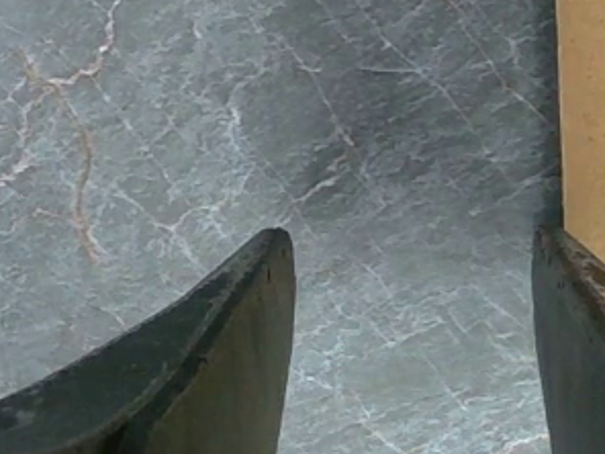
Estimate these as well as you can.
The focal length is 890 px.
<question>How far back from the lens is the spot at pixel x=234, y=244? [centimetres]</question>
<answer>~17.0 cm</answer>
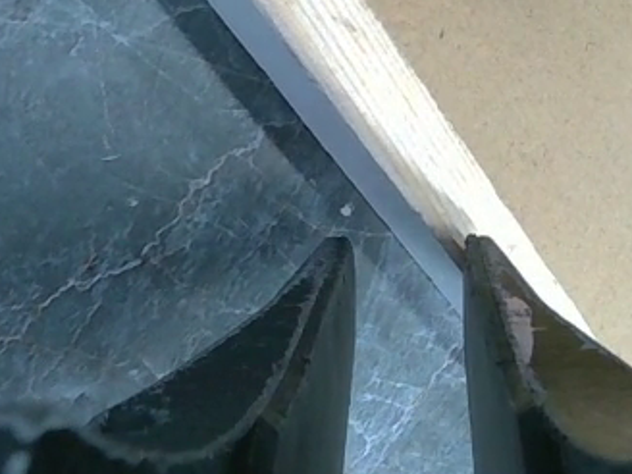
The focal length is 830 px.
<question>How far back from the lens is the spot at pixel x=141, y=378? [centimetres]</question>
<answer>~15.0 cm</answer>
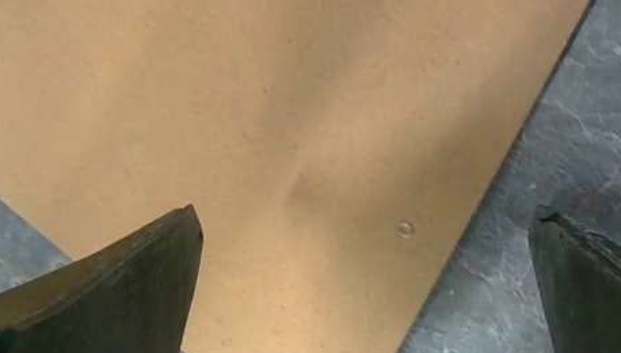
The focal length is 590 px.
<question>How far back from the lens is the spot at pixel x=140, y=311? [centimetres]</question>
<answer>~11.5 cm</answer>
